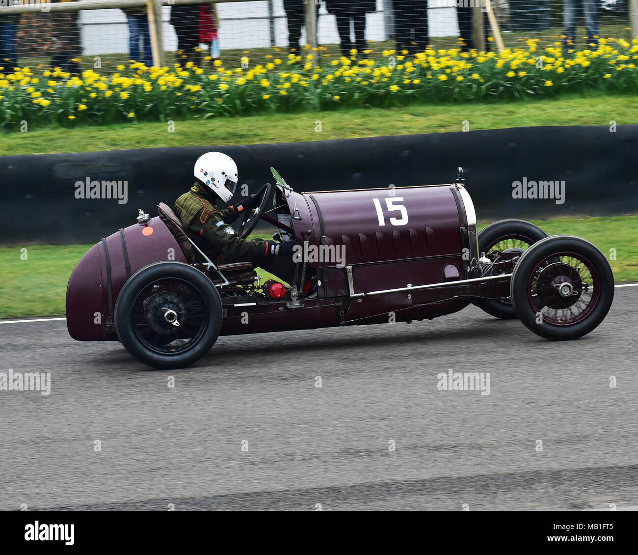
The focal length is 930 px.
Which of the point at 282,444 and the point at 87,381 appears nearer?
the point at 282,444

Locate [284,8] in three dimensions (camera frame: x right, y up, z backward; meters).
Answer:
(-0.46, 3.59, -12.45)

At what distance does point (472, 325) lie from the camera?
289 inches

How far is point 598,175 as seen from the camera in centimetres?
1035

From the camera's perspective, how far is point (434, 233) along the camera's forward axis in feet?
22.2

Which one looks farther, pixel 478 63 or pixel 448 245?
pixel 478 63

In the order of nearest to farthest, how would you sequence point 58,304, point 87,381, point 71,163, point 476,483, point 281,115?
1. point 476,483
2. point 87,381
3. point 58,304
4. point 71,163
5. point 281,115

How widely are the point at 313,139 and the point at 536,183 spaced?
8.76ft

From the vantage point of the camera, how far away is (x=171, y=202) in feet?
33.0

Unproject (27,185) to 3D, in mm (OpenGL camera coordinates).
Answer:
(-3117, 978, -9984)

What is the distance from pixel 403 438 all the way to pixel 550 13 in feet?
31.5

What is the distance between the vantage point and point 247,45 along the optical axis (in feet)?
41.3

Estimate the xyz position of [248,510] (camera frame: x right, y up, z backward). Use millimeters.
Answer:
(-299, -982, -3941)

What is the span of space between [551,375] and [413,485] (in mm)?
1952

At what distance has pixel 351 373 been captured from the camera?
605 centimetres

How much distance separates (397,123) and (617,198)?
2827 millimetres

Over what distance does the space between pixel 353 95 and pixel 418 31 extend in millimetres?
1354

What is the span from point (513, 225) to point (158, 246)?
287 centimetres

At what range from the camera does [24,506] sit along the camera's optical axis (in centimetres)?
407

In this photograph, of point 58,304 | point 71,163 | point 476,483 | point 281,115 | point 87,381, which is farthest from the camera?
point 281,115

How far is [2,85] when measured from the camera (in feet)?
40.3

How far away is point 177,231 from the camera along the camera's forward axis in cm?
661

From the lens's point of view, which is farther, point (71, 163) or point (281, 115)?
point (281, 115)
